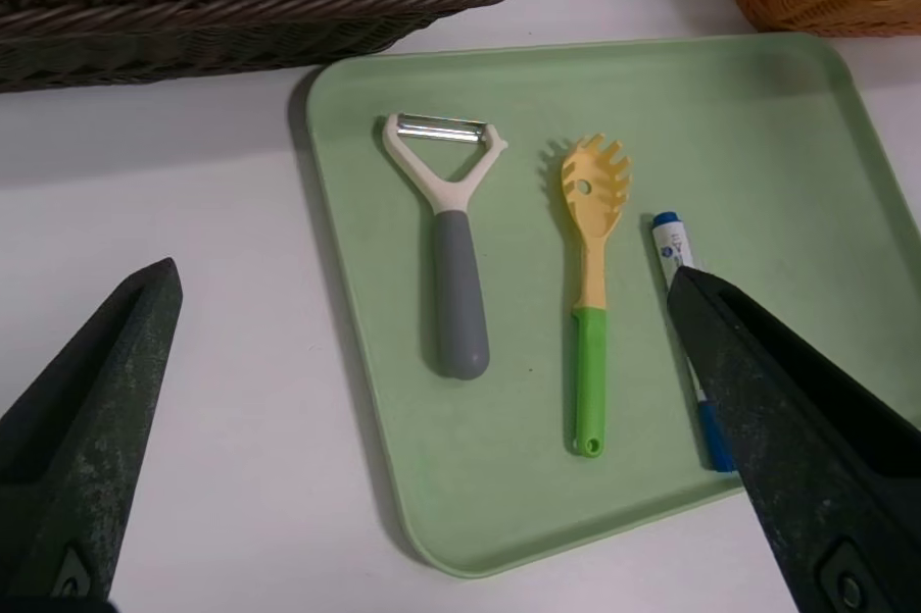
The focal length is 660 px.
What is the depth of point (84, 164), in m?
0.315
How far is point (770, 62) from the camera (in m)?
0.445
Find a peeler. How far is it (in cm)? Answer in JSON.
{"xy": [455, 269], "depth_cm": 32.6}
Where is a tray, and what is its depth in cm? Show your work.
Pixel: (842, 240)
Opposite edges: (567, 46), (706, 501)
Apparent size = √((706 − 567)² + (501 − 46)²) = 476 px
Actual size ≈ 27.2 cm
Depth = focal length × actual size ÷ apparent size = 660 × 27.2 ÷ 476 = 37.7 cm
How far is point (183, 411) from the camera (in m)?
0.296
